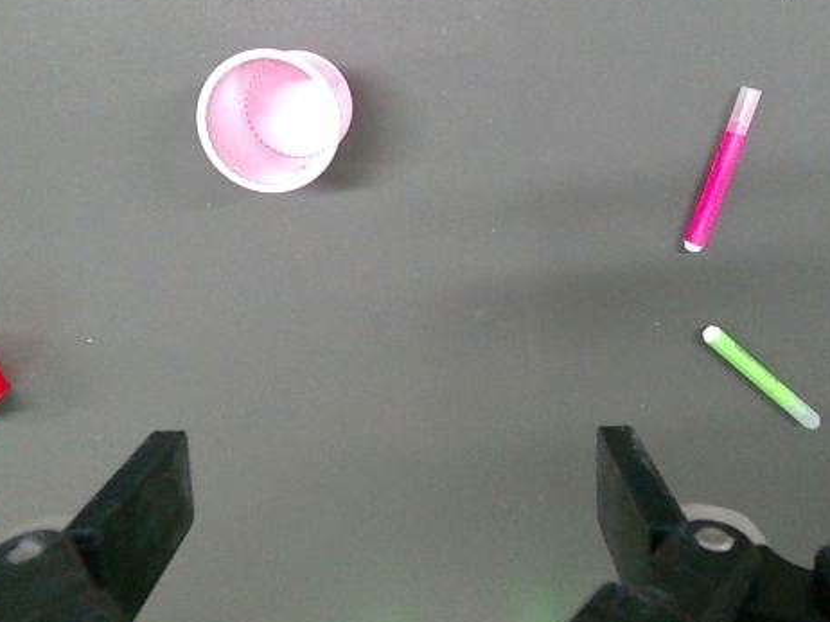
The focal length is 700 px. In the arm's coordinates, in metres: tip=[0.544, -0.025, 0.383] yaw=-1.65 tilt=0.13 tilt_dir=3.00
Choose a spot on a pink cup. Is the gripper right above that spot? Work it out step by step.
Pink cup: pixel (277, 119)
Going straight down, the gripper lands at: (430, 182)
Offset right in the picture: about -0.115 m
Offset up in the picture: about 0.053 m
Picture right, in the arm's axes = (cos(yaw), sin(yaw)) = (cos(-1.65), sin(-1.65)) = (-0.079, -0.997)
Picture up, in the arm's axes = (-sin(yaw), cos(yaw)) = (0.997, -0.079)
Move = offset right * picture right + offset up * picture up = -0.115 * (-0.079, -0.997) + 0.053 * (0.997, -0.079) = (0.062, 0.110) m
Target = tip + move = (0.544, -0.025) + (0.062, 0.110) = (0.606, 0.085) m
Distance to move = sqrt(0.062^2 + 0.110^2) = 0.126 m
Lined up (within 0.02 m)? 0.126 >= 0.02, so no
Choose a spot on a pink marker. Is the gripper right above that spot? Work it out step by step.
Pink marker: pixel (719, 171)
Going straight down, the gripper lands at: (430, 182)
Offset right in the picture: about 0.224 m
Offset up in the picture: about 0.006 m
Picture right, in the arm's axes = (cos(yaw), sin(yaw)) = (cos(-1.65), sin(-1.65)) = (-0.079, -0.997)
Picture up, in the arm's axes = (-sin(yaw), cos(yaw)) = (0.997, -0.079)
Move = offset right * picture right + offset up * picture up = 0.224 * (-0.079, -0.997) + 0.006 * (0.997, -0.079) = (-0.012, -0.224) m
Target = tip + move = (0.544, -0.025) + (-0.012, -0.224) = (0.532, -0.249) m
Distance to move = sqrt((-0.012)^2 + (-0.224)^2) = 0.224 m
Lined up (within 0.02 m)? 0.224 >= 0.02, so no
